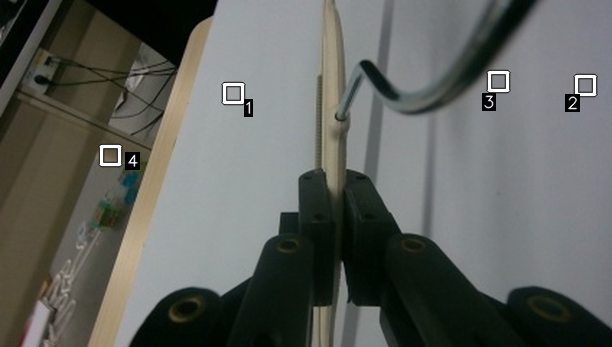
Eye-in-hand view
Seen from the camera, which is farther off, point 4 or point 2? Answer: Probably point 4.
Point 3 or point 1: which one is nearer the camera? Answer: The closer one is point 3.
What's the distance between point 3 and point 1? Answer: Just about 28.7 cm.
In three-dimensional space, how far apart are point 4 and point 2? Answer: Roughly 207.5 cm.
